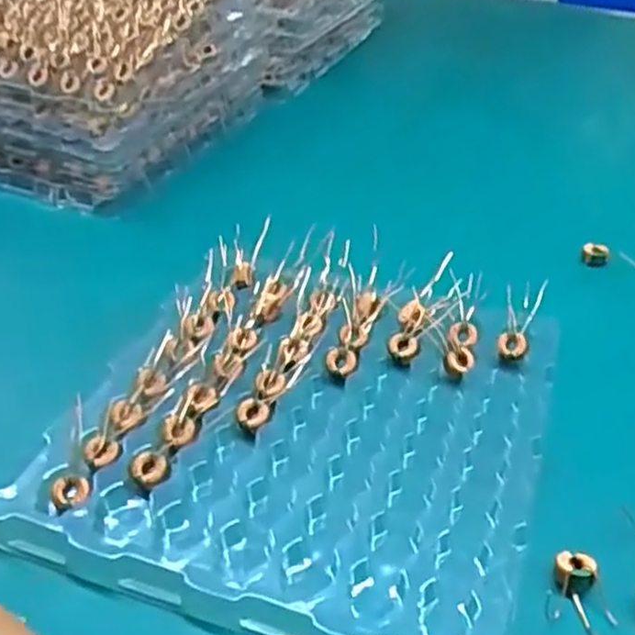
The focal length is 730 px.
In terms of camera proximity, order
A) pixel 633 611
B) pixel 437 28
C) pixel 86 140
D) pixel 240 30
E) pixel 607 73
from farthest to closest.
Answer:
1. pixel 607 73
2. pixel 437 28
3. pixel 240 30
4. pixel 86 140
5. pixel 633 611

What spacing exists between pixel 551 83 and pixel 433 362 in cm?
96.3

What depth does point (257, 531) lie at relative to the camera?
1.352ft

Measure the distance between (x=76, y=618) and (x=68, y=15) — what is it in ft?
1.97

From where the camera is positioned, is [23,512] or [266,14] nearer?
[23,512]

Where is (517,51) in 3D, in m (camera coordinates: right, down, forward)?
(0.337, -0.447, 1.220)

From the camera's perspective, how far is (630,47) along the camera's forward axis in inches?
49.32

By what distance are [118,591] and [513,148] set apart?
3.875 feet

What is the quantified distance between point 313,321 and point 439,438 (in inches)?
5.25

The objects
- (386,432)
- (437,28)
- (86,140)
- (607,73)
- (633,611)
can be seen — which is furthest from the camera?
(607,73)

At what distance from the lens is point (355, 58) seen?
104.5 cm

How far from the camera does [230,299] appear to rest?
1.845ft

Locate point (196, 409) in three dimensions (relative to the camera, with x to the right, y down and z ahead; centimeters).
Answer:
(-7.7, 5.9, 47.6)

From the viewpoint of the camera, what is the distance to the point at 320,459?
44.5 centimetres

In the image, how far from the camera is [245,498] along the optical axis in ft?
1.38

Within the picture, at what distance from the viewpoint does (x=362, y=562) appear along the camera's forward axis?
1.269ft

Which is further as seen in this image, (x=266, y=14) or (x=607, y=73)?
(x=607, y=73)

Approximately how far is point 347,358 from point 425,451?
94 mm

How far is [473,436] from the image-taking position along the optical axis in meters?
0.46

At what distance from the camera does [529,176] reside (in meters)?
1.42

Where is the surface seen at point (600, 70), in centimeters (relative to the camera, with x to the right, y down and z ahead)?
(50.9, -44.4, 129.5)

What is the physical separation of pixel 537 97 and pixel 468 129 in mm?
137
